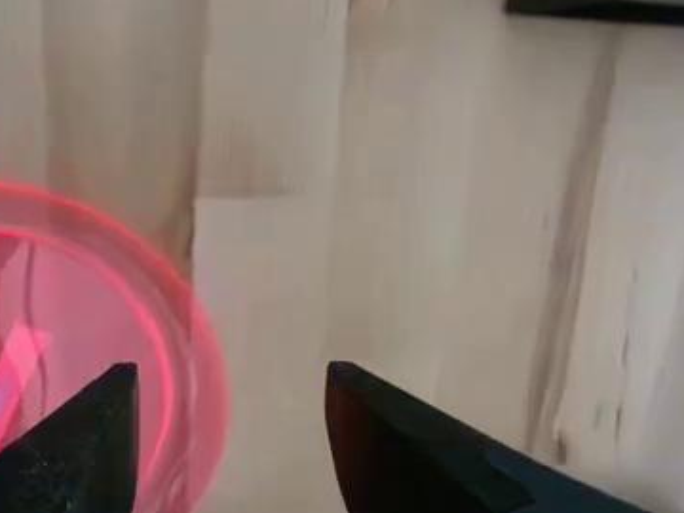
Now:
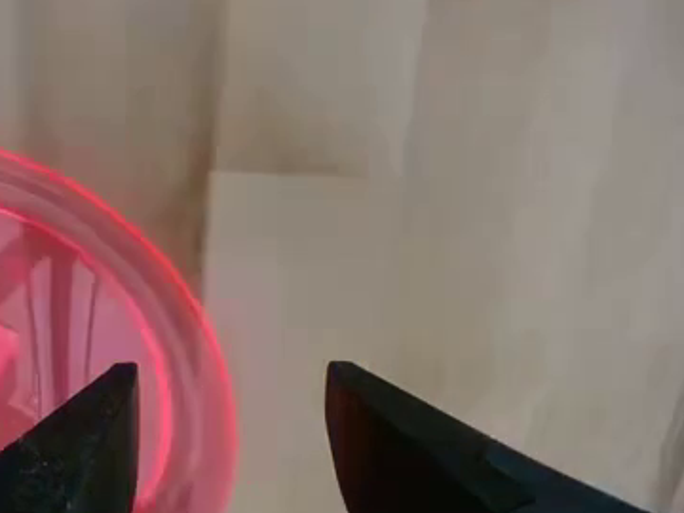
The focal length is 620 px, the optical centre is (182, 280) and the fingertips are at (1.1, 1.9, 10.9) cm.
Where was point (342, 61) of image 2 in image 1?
[287, 109]
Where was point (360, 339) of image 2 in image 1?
[313, 319]
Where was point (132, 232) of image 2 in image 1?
[140, 245]
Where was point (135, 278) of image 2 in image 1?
[143, 281]
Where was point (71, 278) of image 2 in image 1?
[91, 286]
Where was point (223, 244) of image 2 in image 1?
[208, 255]
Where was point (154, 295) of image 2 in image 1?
[159, 293]
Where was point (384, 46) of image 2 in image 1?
[315, 97]
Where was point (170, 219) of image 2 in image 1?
[166, 233]
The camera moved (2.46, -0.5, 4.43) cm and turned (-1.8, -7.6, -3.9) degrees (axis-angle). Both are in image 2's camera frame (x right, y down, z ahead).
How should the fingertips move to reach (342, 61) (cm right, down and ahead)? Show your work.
Match in image 1: (287, 109)
Lens distortion: small
Without the rotation = (287, 109) rotated by (1.8, 7.6, 3.9) degrees = (388, 92)
Shift in x = 388 − 342 = 46 px
Pixels from centre = 388 − 182 = 206 px
Depth = (focal length × move right − pixels from centre × move ahead) ÷ shift = (620 × 2.46 − 206 × 4.43) ÷ 46 = (1525.2 − 912.58) ÷ 46 = 612.62 ÷ 46 = 13.3 cm
Right of the camera = (x − centre x) × depth ÷ focal length = (342 − 182) × 13.3 ÷ 620 = 3.4 cm
Down from the camera = (y − centre y) × depth ÷ focal length = (61 − 280) × 13.3 ÷ 620 = -4.7 cm
Offset = (right, down, depth) − fingertips = (3.4, -4.7, 13.3) − (1.1, 1.9, 10.9) = (2.3, -6.6, 2.4) cm
Is that point where the fingertips would close? no
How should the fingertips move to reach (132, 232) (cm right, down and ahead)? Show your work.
Match in image 1: (140, 245)
Lens distortion: small
Without the rotation = (140, 245) rotated by (1.8, 7.6, 3.9) degrees = (225, 225)
Shift in x = 225 − 132 = 93 px
Pixels from centre = 225 − 182 = 43 px
Depth = (focal length × move right − pixels from centre × move ahead) ÷ shift = (620 × 2.46 − 43 × 4.43) ÷ 93 = (1525.2 − 190.49) ÷ 93 = 1334.71 ÷ 93 = 14.4 cm
Right of the camera = (x − centre x) × depth ÷ focal length = (132 − 182) × 14.4 ÷ 620 = -1.2 cm
Down from the camera = (y − centre y) × depth ÷ focal length = (232 − 280) × 14.4 ÷ 620 = -1.1 cm
Offset = (right, down, depth) − fingertips = (-1.2, -1.1, 14.4) − (1.1, 1.9, 10.9) = (-2.3, -3.0, 3.5) cm
Is that point where the fingertips would close? no
